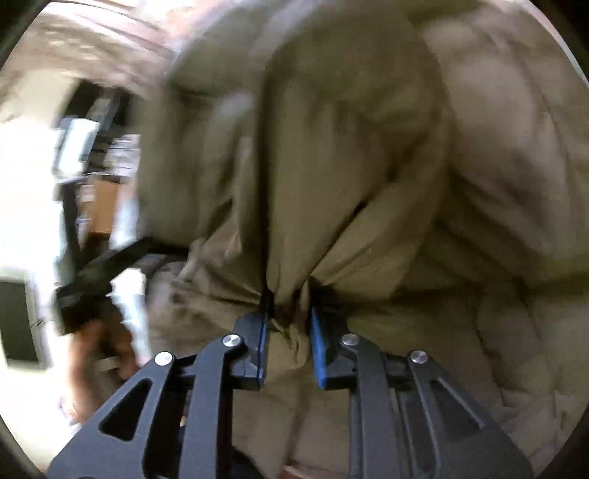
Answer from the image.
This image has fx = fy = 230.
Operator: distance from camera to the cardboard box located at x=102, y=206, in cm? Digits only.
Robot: 108.7
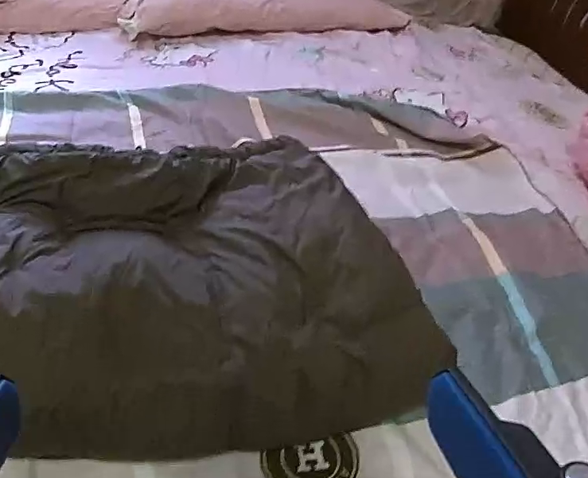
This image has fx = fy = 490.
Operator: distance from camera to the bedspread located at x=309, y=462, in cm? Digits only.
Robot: 37.7
